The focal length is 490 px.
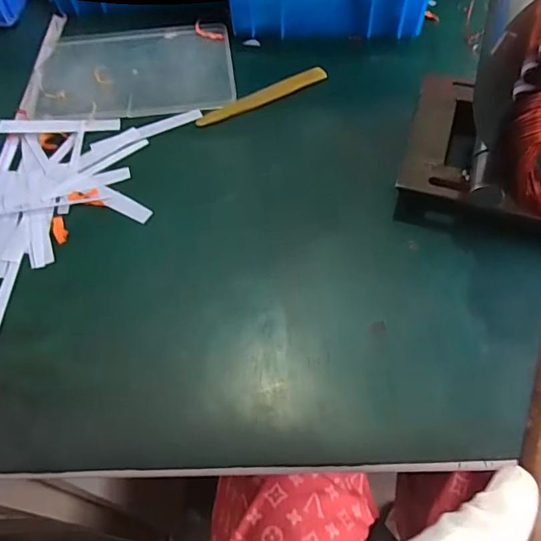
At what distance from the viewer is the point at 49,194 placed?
15.13 inches

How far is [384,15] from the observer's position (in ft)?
1.507

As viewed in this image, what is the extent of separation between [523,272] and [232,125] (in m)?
0.258

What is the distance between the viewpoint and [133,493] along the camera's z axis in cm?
93.2

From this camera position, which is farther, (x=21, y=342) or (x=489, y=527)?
(x=21, y=342)

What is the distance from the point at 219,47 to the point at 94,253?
25.2 cm

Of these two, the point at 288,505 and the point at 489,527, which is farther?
the point at 288,505

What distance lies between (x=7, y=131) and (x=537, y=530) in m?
0.449

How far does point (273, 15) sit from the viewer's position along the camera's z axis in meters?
0.464

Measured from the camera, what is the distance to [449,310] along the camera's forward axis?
32.5cm

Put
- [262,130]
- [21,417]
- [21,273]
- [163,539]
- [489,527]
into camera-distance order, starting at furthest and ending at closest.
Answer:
[163,539]
[262,130]
[21,273]
[21,417]
[489,527]

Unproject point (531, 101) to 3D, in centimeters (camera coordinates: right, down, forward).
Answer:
(12.8, -8.3, 24.0)

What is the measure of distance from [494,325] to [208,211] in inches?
8.54

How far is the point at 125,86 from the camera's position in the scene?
445 millimetres

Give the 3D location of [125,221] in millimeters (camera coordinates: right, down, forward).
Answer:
(-109, -37, 365)

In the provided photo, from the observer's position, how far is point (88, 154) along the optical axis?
0.408 meters

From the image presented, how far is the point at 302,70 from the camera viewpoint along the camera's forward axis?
45.9cm

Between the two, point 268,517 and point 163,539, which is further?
point 163,539

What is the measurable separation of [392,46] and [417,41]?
2.4 centimetres

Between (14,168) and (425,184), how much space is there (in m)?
0.325

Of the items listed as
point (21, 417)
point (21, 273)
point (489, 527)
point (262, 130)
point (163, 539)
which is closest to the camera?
point (489, 527)

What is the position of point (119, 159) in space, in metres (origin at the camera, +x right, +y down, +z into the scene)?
(-0.124, -0.092, 0.402)

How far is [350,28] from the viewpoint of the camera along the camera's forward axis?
472 millimetres
